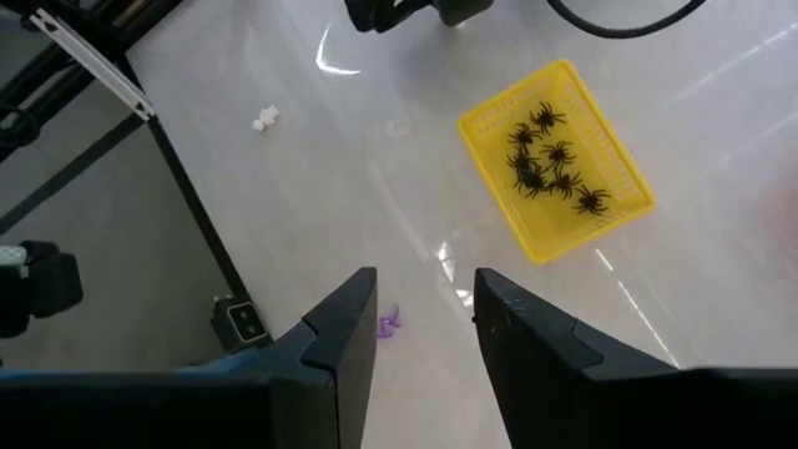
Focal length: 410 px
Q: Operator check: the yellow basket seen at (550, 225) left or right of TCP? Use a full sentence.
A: The side of the gripper that the yellow basket is on is the right.
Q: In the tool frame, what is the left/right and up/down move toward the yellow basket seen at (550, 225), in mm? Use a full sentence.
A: The alignment correction needed for the yellow basket seen at (550, 225) in gripper coordinates is 139 millimetres right and 86 millimetres down.
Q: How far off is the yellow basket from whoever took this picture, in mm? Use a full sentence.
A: The depth of the yellow basket is 395 millimetres.
